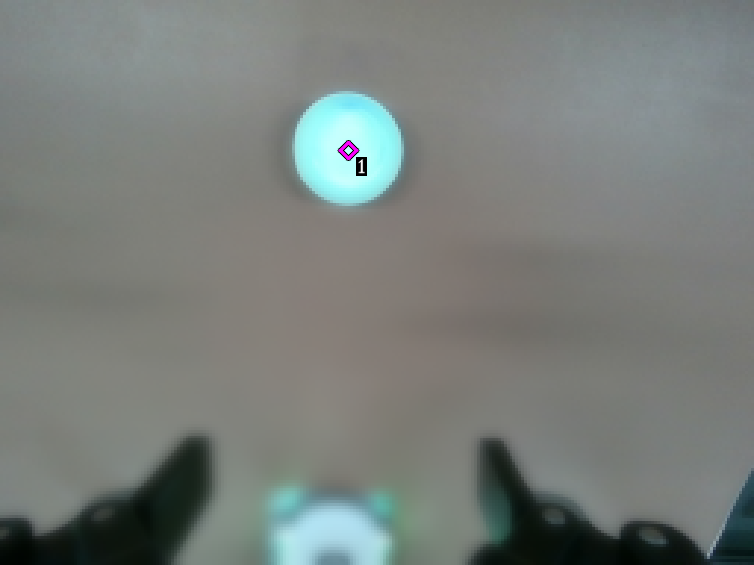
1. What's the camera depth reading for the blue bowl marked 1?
536mm
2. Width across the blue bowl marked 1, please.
122mm
